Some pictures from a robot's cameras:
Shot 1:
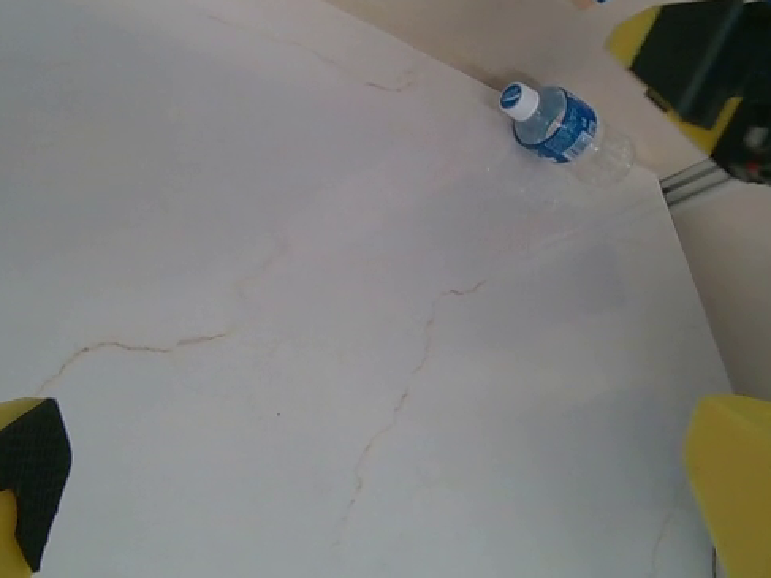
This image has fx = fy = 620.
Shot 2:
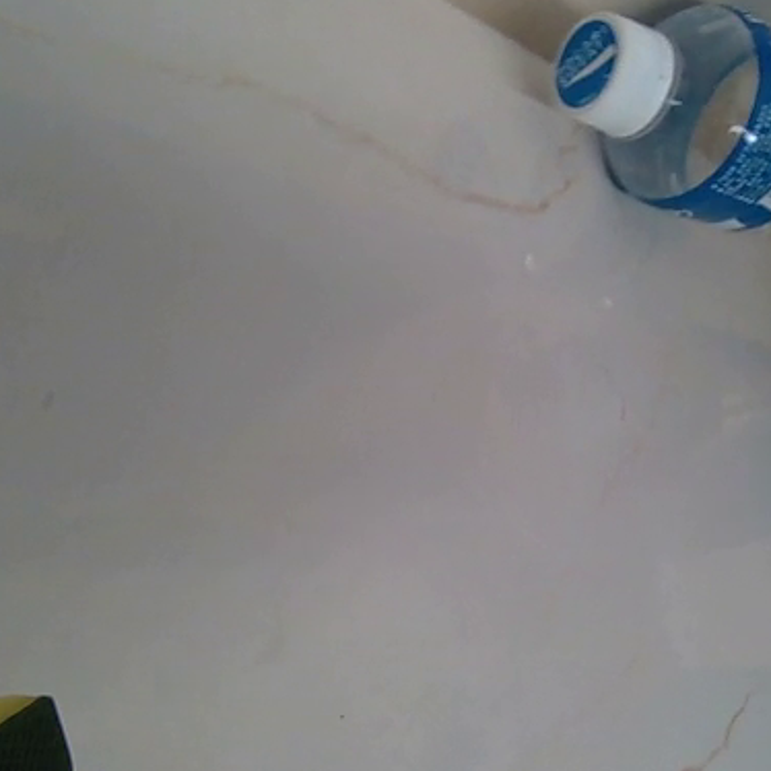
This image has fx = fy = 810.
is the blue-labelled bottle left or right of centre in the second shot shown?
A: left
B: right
B
